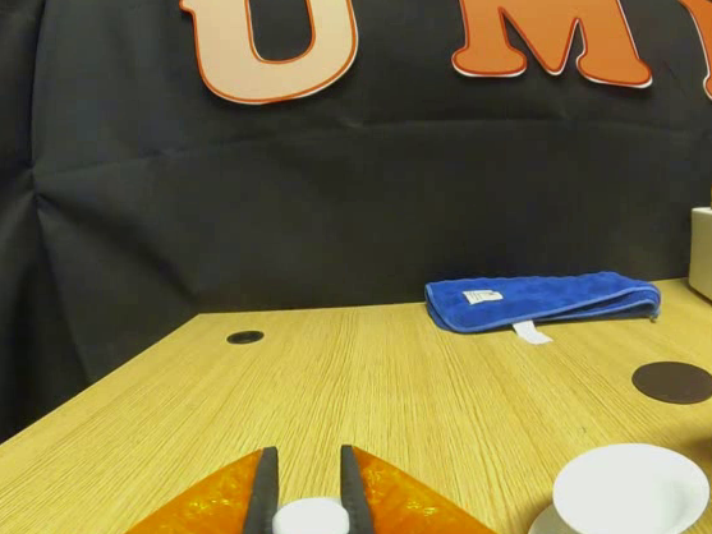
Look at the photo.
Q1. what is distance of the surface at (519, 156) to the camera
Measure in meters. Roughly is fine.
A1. 0.58 m

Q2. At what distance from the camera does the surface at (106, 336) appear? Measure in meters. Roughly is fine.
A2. 0.64 m

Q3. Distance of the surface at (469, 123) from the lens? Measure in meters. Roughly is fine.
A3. 0.57 m

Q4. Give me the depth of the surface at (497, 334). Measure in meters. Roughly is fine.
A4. 0.52 m

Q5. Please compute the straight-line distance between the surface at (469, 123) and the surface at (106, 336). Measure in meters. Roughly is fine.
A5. 0.75 m

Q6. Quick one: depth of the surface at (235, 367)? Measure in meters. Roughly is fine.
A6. 0.47 m

